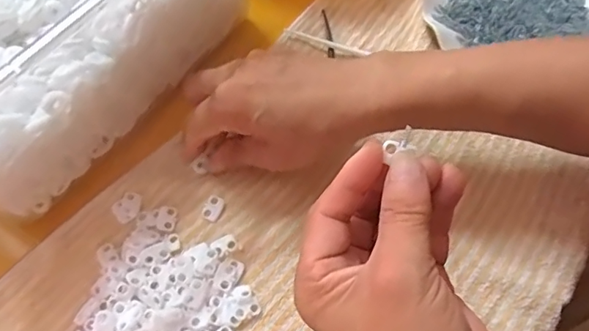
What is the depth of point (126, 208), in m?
0.346
